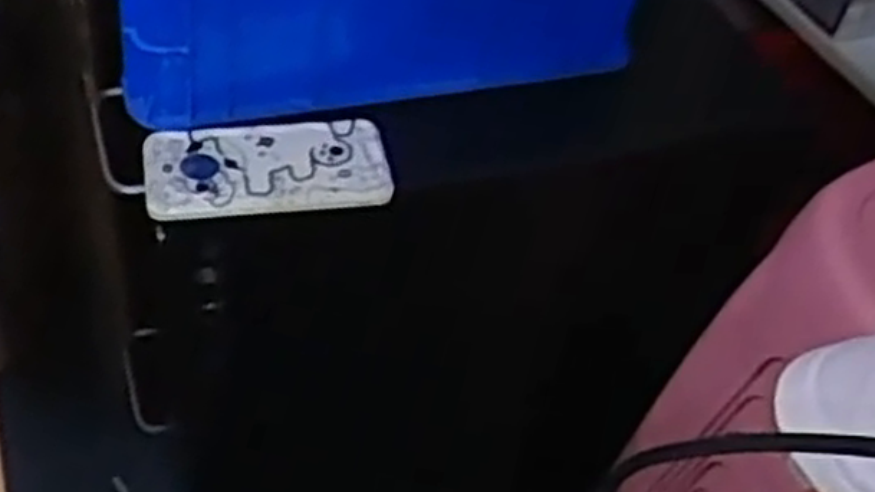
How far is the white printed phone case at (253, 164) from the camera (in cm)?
75.7
